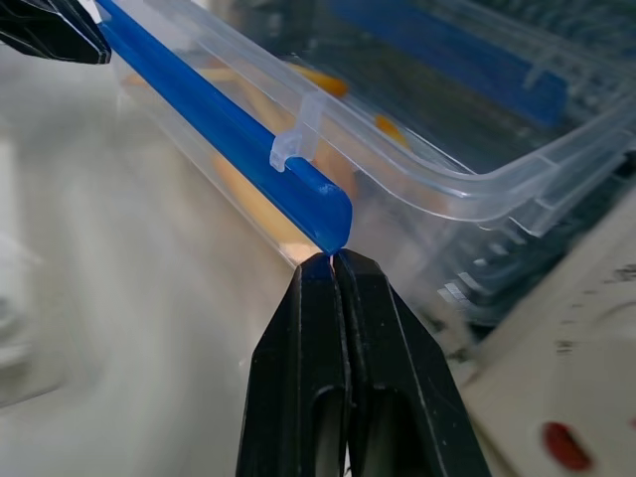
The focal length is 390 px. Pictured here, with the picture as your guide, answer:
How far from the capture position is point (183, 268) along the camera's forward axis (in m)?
0.180

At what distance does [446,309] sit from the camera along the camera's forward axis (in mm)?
149

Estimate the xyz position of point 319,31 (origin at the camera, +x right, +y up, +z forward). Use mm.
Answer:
(4, 143, 274)

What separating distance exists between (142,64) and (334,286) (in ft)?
0.366

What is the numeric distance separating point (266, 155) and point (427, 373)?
6.7cm

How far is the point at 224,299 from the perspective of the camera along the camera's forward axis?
0.568 ft

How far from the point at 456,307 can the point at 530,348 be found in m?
0.032

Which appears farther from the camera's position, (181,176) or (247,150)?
(181,176)

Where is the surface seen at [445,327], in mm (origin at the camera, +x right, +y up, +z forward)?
(49, -34, 146)

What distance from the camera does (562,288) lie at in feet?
0.363

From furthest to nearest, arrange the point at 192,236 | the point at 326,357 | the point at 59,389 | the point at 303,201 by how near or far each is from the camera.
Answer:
1. the point at 192,236
2. the point at 59,389
3. the point at 303,201
4. the point at 326,357

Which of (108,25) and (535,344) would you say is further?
(108,25)

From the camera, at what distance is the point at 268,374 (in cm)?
6.1

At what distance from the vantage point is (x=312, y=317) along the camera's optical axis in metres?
0.067

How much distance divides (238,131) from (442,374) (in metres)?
0.080

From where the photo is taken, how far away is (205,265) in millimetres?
184

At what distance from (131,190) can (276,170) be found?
0.456 ft

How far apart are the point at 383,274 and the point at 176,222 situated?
5.75 inches

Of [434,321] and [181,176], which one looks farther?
[181,176]

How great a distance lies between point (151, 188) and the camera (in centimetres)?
21.3

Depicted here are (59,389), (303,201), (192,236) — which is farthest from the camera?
(192,236)

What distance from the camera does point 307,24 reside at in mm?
268

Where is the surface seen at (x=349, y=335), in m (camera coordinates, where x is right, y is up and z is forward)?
(0.006, -0.016, 0.065)
